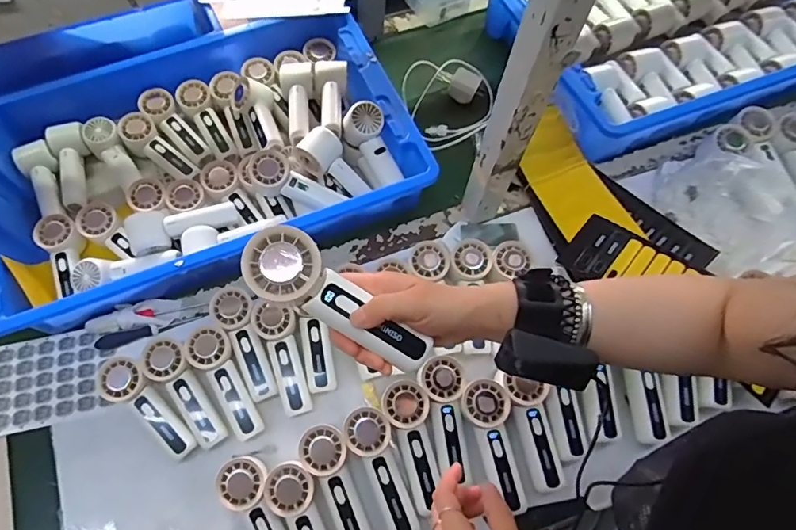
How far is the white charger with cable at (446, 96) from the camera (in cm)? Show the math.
Endpoints: (448, 59), (447, 149)
True size ≈ 15.4 cm
Size in the image = √((448 - 447)² + (149 - 59)²) = 90 px
Focal length ≈ 480 px
Depth = focal length × true size / size in the image = 480 × 15.4 / 90 = 82.1 cm
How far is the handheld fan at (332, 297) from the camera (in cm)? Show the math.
Endpoints: (253, 235), (414, 372)
True size ≈ 16.1 cm
Size in the image = √((414 - 253)² + (372 - 235)²) = 211 px
Depth = focal length × true size / size in the image = 480 × 16.1 / 211 = 36.6 cm
